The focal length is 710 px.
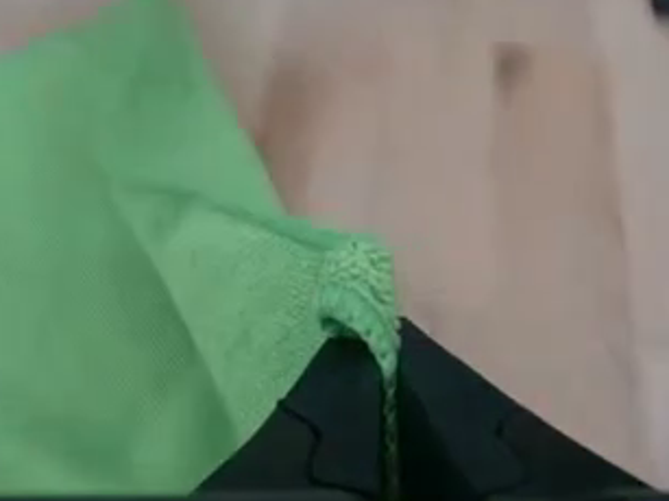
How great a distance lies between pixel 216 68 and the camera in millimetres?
289

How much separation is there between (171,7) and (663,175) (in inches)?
8.55

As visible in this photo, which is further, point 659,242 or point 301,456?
point 659,242

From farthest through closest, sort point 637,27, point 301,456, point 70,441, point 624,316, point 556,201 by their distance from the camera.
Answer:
point 637,27 → point 556,201 → point 624,316 → point 70,441 → point 301,456

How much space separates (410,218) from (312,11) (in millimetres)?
119

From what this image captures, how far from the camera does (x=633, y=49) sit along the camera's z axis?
0.32 m

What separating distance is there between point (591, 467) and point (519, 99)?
0.816ft

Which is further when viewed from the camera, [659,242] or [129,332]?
[659,242]

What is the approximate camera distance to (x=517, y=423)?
0.07 m

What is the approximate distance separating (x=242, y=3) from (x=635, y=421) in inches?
9.11

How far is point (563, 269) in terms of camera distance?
0.25 m

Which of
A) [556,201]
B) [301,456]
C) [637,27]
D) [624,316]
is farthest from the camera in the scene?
[637,27]

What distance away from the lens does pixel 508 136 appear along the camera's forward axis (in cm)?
28.1

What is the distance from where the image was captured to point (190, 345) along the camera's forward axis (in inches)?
8.53

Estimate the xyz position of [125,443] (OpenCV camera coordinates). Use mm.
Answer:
(-60, 55, 201)

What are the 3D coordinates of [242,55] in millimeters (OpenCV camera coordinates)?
(-39, -83, 295)

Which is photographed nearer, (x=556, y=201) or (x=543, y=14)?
(x=556, y=201)

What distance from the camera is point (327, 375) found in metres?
0.08

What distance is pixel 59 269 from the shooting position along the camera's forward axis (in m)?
0.23

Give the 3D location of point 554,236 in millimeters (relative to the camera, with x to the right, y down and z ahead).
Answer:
(78, -5, 255)

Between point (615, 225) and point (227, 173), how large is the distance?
0.14 metres

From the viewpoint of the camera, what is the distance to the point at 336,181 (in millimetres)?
261

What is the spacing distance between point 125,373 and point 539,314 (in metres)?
0.13
